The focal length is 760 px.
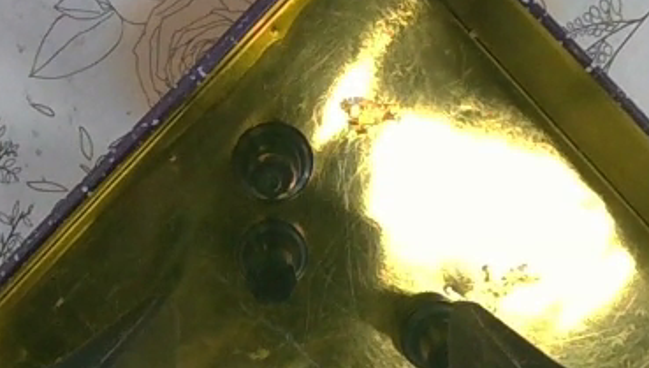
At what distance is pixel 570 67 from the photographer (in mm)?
145

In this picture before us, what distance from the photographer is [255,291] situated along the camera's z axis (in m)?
0.189

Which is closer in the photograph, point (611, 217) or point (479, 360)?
point (479, 360)

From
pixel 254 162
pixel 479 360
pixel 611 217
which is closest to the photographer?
pixel 479 360

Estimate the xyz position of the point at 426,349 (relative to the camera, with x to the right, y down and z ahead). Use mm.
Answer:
(26, 42, 192)

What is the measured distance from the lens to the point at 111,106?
0.188m

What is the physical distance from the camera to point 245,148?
18.0cm

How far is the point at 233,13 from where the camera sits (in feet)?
0.612

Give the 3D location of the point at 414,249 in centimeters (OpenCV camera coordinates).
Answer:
(2.3, 1.7, 19.2)

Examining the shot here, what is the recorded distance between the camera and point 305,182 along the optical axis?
0.601ft

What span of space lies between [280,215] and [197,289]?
2.8 cm

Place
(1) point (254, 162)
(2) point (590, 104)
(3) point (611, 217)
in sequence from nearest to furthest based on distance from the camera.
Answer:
(2) point (590, 104)
(1) point (254, 162)
(3) point (611, 217)

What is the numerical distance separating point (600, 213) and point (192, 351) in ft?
0.364

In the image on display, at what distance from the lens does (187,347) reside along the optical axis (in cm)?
19.2

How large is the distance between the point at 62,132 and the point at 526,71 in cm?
11.3

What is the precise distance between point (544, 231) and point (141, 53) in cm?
11.1

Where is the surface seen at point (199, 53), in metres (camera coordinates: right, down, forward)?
(-0.031, -0.032, 0.187)

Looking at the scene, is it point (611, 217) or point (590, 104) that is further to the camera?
point (611, 217)

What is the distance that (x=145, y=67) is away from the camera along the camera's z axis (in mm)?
187

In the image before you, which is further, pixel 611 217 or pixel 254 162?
pixel 611 217

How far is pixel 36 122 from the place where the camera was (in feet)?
0.613

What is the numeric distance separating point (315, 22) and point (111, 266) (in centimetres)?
7.8

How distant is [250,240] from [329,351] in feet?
0.119
